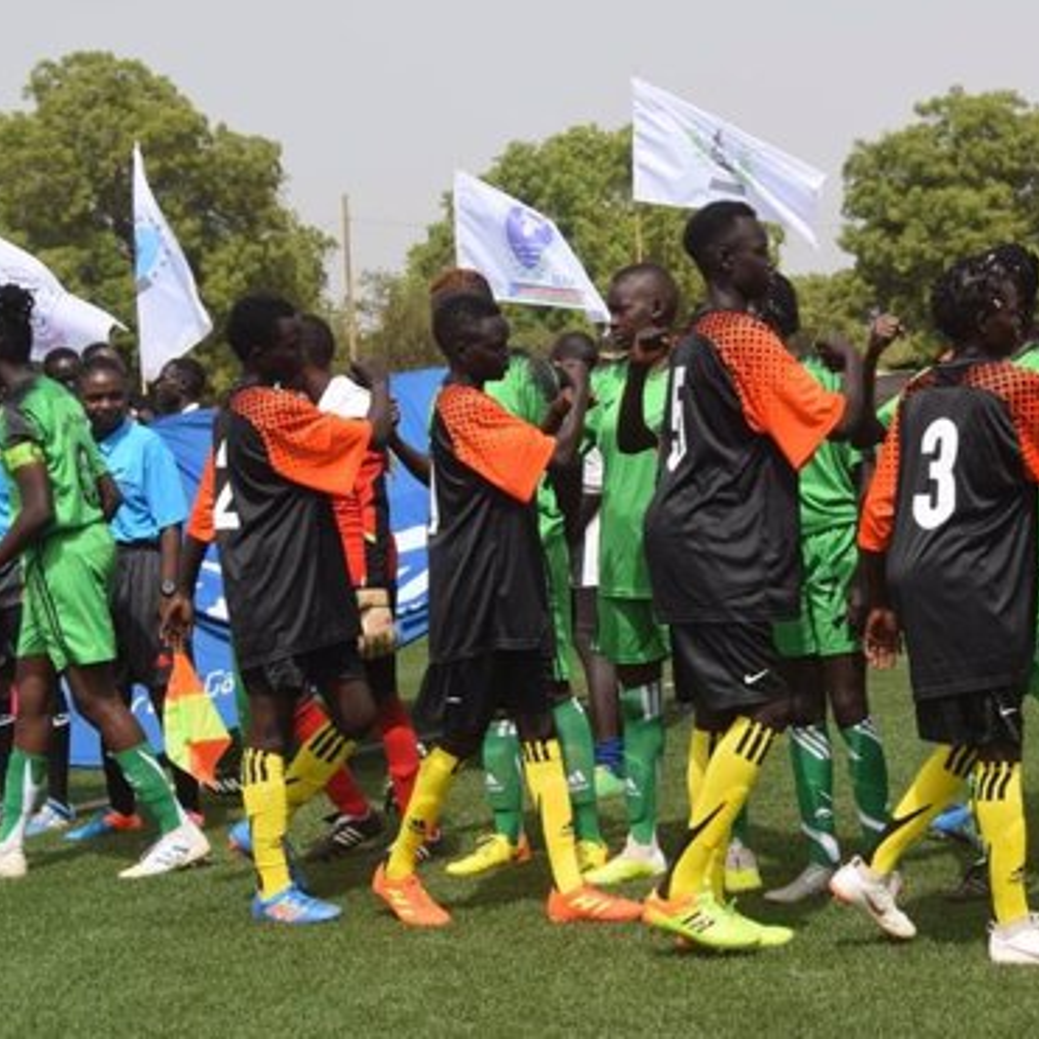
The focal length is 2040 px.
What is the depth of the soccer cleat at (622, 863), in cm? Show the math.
Edge pixels: (585, 875), (665, 857)
Actual size ≈ 34.8 cm
Apparent size = √((665 - 585)² + (875 - 857)²) = 82 px
Depth = focal length × actual size / apparent size = 2040 × 34.8 / 82 = 865.8 cm
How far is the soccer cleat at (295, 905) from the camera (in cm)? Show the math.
Edge pixels: (250, 908), (341, 908)
Actual size ≈ 35.8 cm
Apparent size = 341 - 250 = 91 px
Depth = focal length × actual size / apparent size = 2040 × 35.8 / 91 = 802.5 cm
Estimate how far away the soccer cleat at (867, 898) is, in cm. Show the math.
Edge pixels: (832, 875), (916, 935)
Actual size ≈ 36.3 cm
Apparent size = √((916 - 832)² + (935 - 875)²) = 103 px
Depth = focal length × actual size / apparent size = 2040 × 36.3 / 103 = 719.0 cm
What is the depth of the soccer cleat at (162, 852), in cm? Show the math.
Edge pixels: (121, 879), (204, 831)
Actual size ≈ 43.5 cm
Apparent size = √((204 - 121)² + (879 - 831)²) = 96 px
Depth = focal length × actual size / apparent size = 2040 × 43.5 / 96 = 924.4 cm
